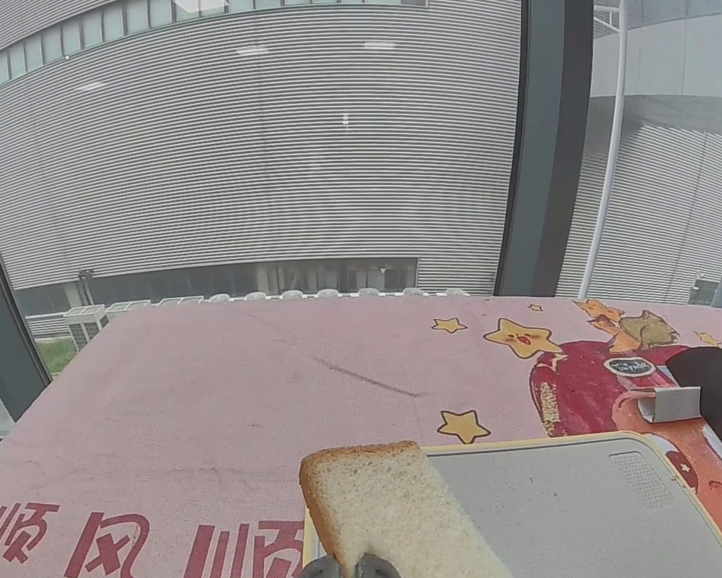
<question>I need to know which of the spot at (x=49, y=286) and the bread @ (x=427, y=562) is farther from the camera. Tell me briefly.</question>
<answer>Looks like the spot at (x=49, y=286).</answer>
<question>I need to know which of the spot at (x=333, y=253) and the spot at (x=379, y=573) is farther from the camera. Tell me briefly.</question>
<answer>Looks like the spot at (x=333, y=253).</answer>
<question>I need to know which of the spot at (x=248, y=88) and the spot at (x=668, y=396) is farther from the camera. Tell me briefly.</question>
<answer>Looks like the spot at (x=248, y=88).</answer>
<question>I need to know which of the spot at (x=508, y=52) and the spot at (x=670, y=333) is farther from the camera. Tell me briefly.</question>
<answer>Looks like the spot at (x=508, y=52).</answer>
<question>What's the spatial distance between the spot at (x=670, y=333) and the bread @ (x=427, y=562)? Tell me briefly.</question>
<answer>Around 0.502 m, point to point.</answer>
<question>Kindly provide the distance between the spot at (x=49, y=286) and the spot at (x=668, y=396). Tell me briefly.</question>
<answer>Best guess: 1.283 m.</answer>
